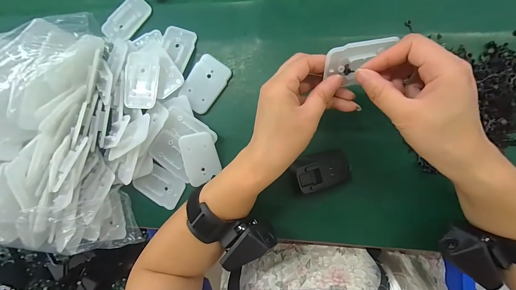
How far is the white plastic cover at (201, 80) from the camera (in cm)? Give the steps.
Endpoints: (225, 65), (192, 109)
True size ≈ 7.0 cm
Size in the image = √((225 - 192)² + (109 - 65)²) = 55 px
Focal length ≈ 250 px
Distance = focal length × true size / size in the image = 250 × 7.0 / 55 = 31.8 cm
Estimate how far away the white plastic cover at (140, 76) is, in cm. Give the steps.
Endpoints: (142, 51), (139, 108)
True size ≈ 7.0 cm
Size in the image = √((142 - 139)² + (108 - 51)²) = 57 px
Distance = focal length × true size / size in the image = 250 × 7.0 / 57 = 30.7 cm
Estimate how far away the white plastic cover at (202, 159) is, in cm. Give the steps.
Endpoints: (192, 133), (207, 181)
True size ≈ 6.3 cm
Size in the image = √((207 - 192)² + (181 - 133)²) = 50 px
Distance = focal length × true size / size in the image = 250 × 6.3 / 50 = 31.5 cm
